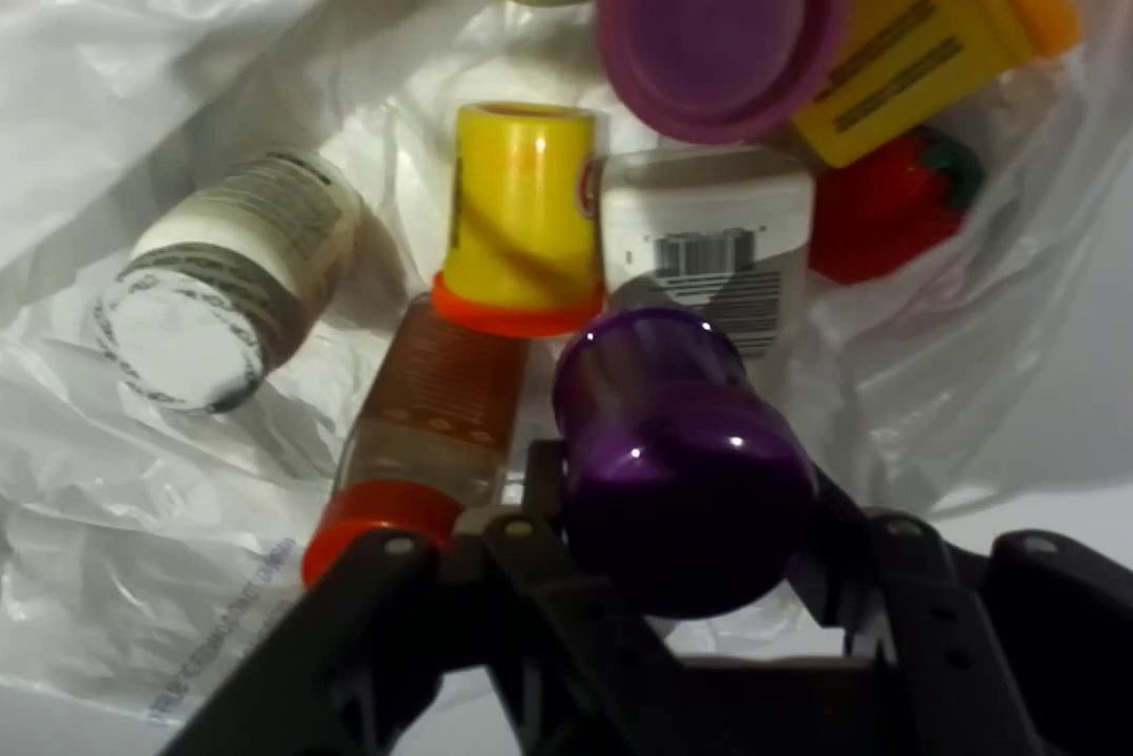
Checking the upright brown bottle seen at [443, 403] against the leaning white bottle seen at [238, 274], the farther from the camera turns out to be the upright brown bottle.
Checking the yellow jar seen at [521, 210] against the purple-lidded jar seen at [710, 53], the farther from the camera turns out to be the yellow jar.
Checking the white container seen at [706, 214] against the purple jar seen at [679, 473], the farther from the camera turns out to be the white container.
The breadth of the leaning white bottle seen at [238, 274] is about 4 centimetres.
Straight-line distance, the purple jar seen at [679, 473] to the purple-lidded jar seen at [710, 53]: 10 centimetres.
